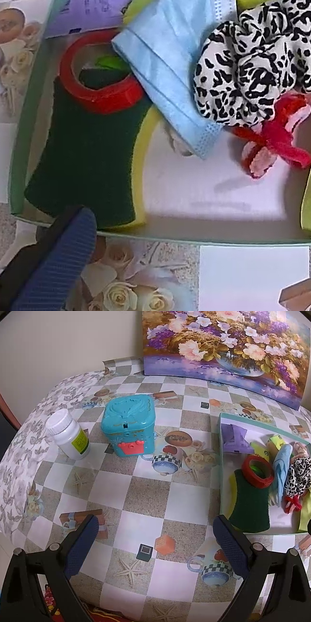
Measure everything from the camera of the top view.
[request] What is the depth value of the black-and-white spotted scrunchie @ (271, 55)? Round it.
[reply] Its depth is about 0.17 m.
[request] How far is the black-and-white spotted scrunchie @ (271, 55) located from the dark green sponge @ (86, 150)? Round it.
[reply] roughly 0.12 m
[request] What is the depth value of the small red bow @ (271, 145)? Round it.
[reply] Maybe 0.20 m.
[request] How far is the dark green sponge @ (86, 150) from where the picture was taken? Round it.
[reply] About 0.22 m from the camera.
